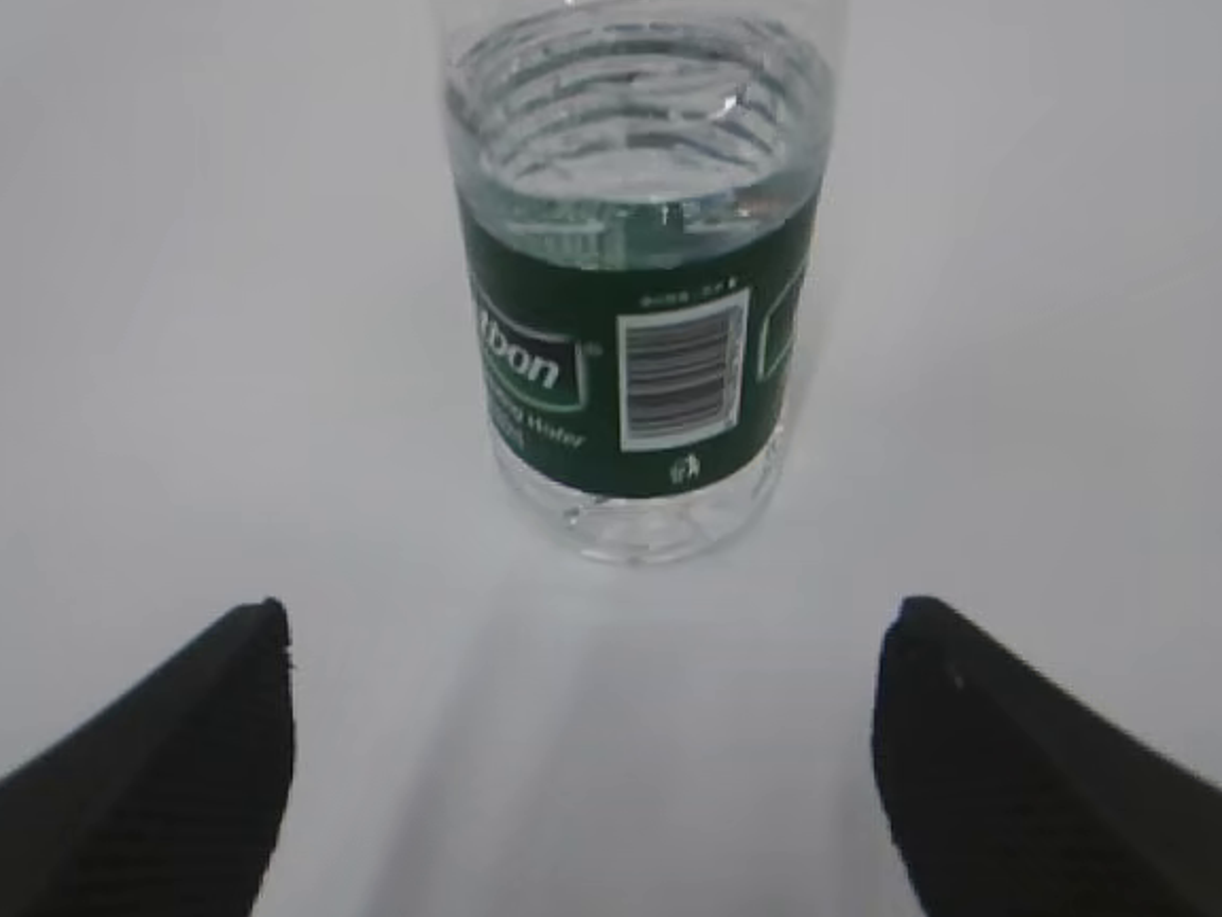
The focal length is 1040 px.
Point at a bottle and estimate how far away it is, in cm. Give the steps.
Position in the image: (635, 353)
Endpoints: (467, 254), (807, 254)
Size in the image = 807 - 467 = 340 px
Real size ≈ 5.4 cm
Distance = focal length × real size / size in the image = 1040 × 5.4 / 340 = 16.5 cm
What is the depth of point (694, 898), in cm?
16.4
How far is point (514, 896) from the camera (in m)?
0.166
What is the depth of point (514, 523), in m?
0.218
